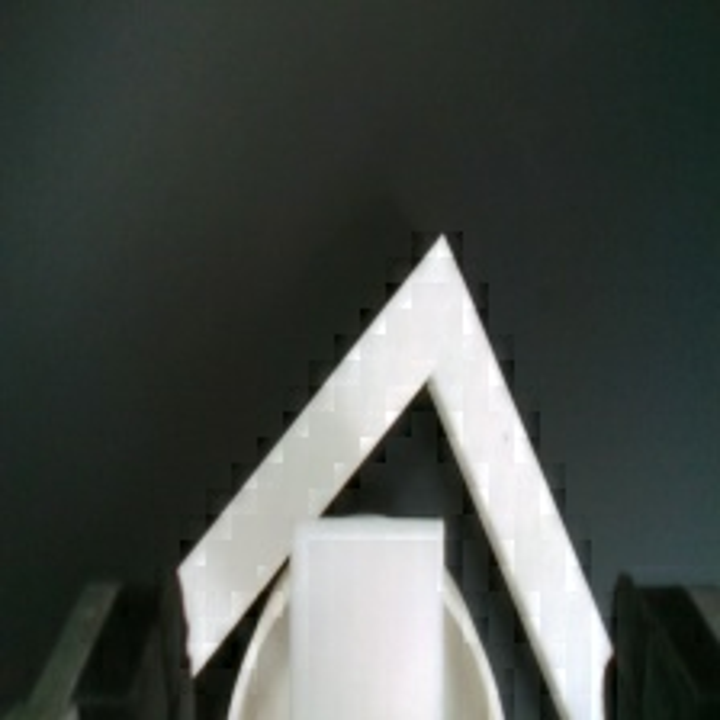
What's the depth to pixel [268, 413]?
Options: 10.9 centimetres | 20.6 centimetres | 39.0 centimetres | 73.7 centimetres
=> 20.6 centimetres
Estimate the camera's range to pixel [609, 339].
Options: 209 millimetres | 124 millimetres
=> 209 millimetres
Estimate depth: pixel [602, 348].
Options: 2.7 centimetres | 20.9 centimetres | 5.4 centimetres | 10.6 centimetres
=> 20.9 centimetres
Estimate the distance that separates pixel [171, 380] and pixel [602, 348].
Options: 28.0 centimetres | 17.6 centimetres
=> 17.6 centimetres
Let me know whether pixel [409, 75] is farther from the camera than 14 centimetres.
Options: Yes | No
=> Yes
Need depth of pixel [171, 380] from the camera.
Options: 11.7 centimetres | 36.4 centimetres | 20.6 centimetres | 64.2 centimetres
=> 20.6 centimetres
